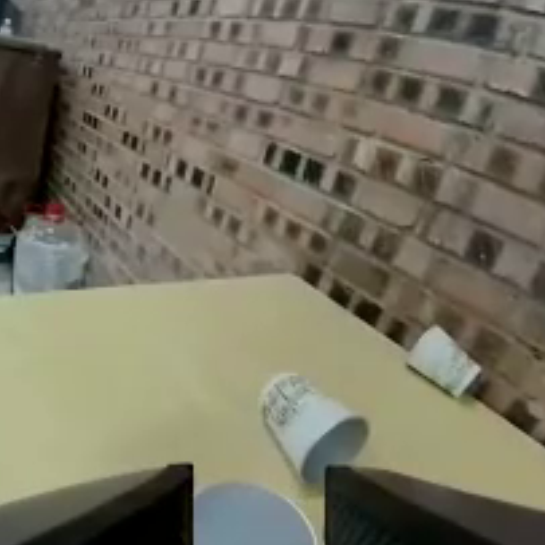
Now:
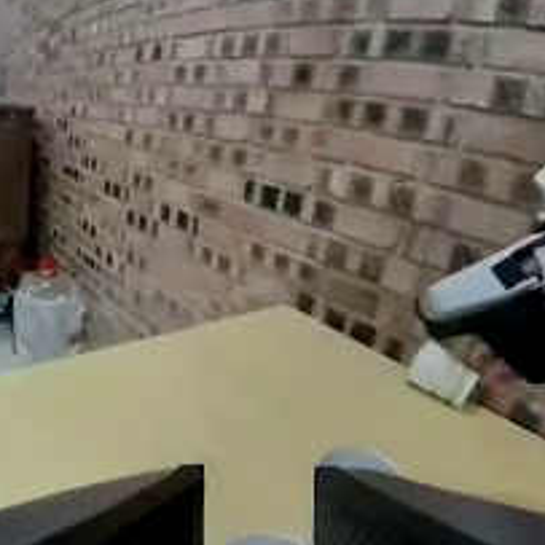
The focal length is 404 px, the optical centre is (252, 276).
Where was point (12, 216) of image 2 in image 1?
[25, 156]
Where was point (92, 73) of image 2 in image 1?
[125, 23]
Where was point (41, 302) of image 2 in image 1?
[44, 246]
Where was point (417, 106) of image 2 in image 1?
[455, 86]
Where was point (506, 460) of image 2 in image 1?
[502, 458]
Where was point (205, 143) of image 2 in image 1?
[231, 102]
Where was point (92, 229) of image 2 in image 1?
[105, 179]
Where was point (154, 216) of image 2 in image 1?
[169, 171]
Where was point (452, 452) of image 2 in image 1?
[447, 445]
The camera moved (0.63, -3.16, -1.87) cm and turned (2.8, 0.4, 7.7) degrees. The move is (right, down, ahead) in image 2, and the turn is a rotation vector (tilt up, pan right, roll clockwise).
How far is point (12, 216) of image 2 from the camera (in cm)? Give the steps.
Match in image 1: (25, 156)
Lens distortion: too large to triangulate
Depth by eye ≈ 162.9 cm
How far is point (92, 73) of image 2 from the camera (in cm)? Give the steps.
Match in image 1: (125, 23)
Lens distortion: too large to triangulate
Depth by eye ≈ 130.2 cm
